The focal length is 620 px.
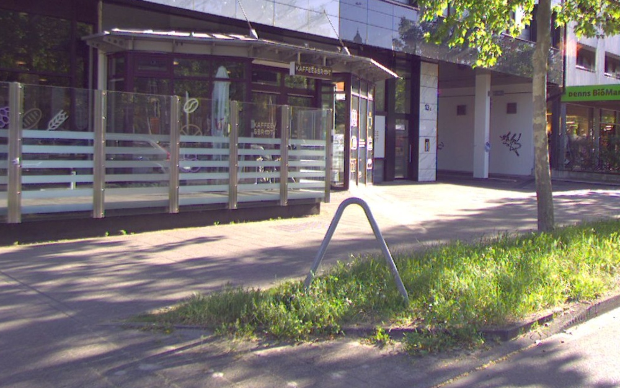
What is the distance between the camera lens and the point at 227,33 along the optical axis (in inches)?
556

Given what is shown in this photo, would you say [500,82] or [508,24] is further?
[500,82]

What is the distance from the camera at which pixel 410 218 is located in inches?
459

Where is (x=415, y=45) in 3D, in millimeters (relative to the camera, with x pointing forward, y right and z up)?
(19613, 3404, 4608)

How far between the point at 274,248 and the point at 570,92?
75.3 feet

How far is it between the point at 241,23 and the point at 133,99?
429 cm

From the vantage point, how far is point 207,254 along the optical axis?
7.83 meters

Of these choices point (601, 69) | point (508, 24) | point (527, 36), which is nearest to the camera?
point (508, 24)

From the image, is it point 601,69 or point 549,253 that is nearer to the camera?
point 549,253

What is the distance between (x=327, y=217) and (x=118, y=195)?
149 inches

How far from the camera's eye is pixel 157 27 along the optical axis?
14050mm

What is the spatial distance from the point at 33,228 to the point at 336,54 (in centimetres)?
895

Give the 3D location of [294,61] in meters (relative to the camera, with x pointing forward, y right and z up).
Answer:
(14.51, -0.37, 3.04)

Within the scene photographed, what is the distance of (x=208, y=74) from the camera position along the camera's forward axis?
13.8m

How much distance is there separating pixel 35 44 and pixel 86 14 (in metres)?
1.43

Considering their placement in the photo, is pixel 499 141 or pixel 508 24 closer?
pixel 508 24

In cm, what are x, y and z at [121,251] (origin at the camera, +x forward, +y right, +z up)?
(793, -239, -70)

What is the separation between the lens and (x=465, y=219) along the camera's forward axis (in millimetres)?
11805

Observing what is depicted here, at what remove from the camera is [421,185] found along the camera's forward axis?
62.0 ft

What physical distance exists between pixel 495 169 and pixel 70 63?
66.8 feet

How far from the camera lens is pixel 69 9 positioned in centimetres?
1343

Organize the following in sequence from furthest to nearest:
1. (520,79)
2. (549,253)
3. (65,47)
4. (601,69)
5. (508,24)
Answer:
(601,69) > (520,79) > (65,47) > (508,24) > (549,253)

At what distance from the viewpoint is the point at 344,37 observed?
17302mm
